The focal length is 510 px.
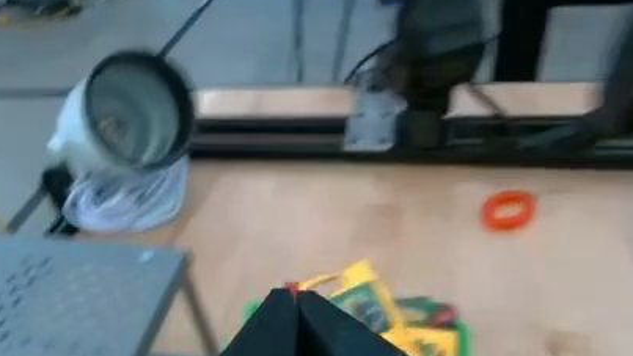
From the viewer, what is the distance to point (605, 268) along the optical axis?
17.53 inches

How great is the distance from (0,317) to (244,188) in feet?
1.07

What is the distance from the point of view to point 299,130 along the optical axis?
2.076 ft

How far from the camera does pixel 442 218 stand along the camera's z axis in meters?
0.51

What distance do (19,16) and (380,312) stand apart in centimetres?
456.1

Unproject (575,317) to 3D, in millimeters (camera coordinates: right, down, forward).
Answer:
(196, 108, 409)

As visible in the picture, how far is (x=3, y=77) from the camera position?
3011 mm

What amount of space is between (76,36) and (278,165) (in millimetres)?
3369

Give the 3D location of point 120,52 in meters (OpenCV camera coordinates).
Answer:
(-0.184, -0.118, 0.464)

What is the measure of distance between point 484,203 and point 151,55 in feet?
1.16

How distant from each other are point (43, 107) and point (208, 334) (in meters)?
2.75

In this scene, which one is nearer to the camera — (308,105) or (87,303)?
(87,303)

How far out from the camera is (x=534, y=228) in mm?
489

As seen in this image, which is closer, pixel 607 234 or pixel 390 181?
pixel 607 234

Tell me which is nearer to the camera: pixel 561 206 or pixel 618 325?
pixel 618 325

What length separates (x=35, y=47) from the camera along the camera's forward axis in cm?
335.3

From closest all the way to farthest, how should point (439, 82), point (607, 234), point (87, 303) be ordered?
point (87, 303), point (607, 234), point (439, 82)

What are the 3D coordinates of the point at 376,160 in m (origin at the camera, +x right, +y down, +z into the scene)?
(0.064, -0.018, 0.584)

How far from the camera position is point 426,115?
0.56 m

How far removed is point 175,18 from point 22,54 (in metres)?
1.07

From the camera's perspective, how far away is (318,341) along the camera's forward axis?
8.1 centimetres

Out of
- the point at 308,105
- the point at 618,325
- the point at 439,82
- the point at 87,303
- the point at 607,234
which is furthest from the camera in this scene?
the point at 308,105

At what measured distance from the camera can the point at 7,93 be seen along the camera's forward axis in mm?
2826
